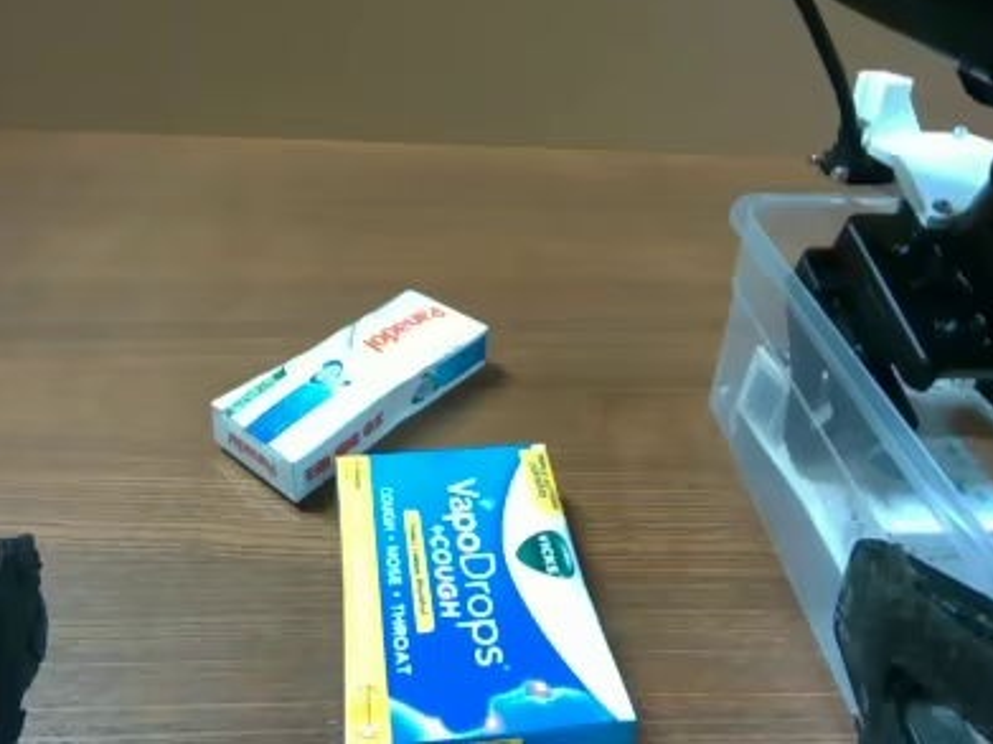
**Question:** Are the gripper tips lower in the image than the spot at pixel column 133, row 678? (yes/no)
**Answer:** No

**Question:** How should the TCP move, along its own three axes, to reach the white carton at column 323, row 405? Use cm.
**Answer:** 4.8 cm left, then 11.3 cm down, then 20.3 cm forward

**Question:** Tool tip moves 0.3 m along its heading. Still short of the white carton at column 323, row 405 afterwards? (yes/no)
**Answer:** No

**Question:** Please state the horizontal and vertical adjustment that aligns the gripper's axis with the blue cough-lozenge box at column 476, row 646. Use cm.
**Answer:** 1.0 cm right, then 12.8 cm down

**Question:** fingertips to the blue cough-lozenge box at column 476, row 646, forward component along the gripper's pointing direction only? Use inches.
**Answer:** About 3.9 in

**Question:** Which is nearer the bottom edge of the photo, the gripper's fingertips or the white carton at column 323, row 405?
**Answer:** The gripper's fingertips

